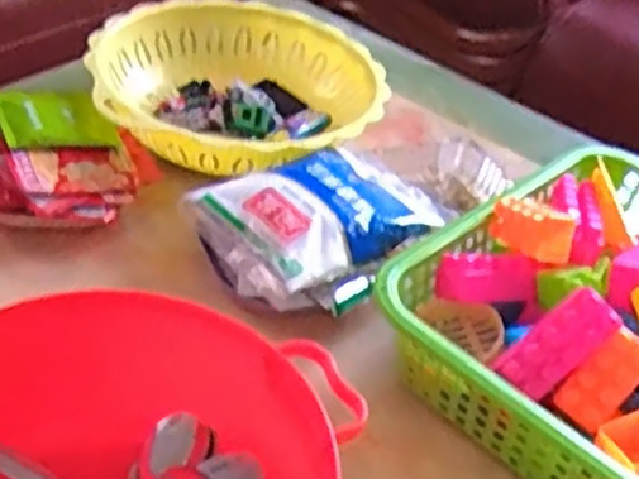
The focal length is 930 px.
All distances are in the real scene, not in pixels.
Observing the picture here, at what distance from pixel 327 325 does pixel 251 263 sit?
6.8cm

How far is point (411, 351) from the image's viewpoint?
1.879 feet

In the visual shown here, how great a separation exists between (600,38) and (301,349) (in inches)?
39.15

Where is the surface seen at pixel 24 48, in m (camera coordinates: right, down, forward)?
(-0.403, -0.261, 1.244)

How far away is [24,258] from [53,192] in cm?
5.1

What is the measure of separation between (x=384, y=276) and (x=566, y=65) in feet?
2.900

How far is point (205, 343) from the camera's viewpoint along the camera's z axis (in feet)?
1.674

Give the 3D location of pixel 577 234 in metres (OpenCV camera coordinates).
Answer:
(0.167, -0.004, 0.617)

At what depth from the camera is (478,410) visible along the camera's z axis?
1.822 ft

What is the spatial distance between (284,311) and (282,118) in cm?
24.2

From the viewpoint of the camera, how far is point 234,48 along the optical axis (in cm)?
89.5

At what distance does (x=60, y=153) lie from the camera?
0.677 meters

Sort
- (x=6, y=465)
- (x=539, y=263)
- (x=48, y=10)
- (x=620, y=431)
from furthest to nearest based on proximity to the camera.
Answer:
(x=48, y=10) > (x=539, y=263) > (x=620, y=431) > (x=6, y=465)

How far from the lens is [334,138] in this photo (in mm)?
722

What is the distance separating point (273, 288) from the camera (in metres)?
0.612

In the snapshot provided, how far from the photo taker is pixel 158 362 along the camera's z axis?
51.5cm

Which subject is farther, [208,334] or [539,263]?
[539,263]

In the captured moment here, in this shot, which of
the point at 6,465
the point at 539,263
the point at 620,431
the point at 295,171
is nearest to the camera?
the point at 6,465

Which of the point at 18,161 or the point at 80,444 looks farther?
the point at 18,161

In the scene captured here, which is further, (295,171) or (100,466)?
(295,171)

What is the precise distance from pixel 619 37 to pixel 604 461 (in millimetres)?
952

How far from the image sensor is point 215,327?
0.506 meters

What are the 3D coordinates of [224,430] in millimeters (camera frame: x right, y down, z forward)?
(-54, 109, 531)
